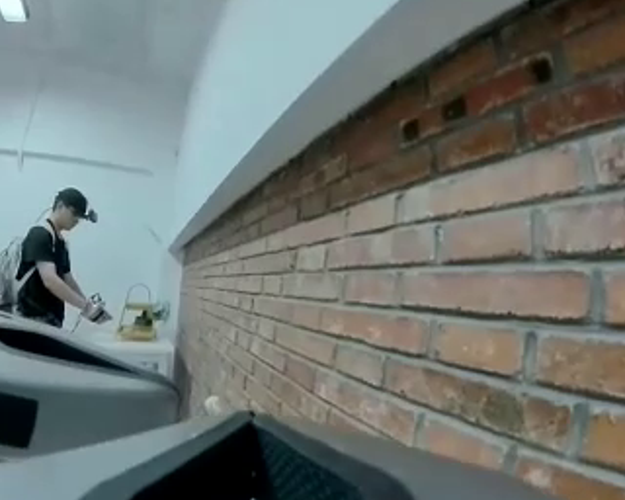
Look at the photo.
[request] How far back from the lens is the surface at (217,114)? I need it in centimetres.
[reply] Maybe 104.7 cm.
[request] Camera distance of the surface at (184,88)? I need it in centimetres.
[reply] Estimated at 260.2 cm.
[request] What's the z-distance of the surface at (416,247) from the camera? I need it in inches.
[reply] It's about 15.7 in away.
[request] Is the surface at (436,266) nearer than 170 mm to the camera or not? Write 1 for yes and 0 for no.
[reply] 0
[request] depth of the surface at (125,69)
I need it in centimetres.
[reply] About 229.2 cm from the camera.
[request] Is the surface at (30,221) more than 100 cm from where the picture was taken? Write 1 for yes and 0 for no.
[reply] 1
